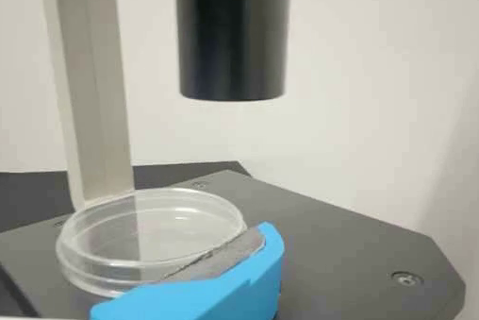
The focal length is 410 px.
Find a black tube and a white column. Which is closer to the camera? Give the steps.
Black tube: at (234, 30), depth ≈ 15.0 cm
White column: at (88, 75), depth ≈ 26.0 cm
Compare the depths: 15.0 < 26.0
Answer: black tube
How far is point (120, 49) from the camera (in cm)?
26.8
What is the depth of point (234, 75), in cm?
15.4
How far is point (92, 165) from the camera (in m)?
0.278
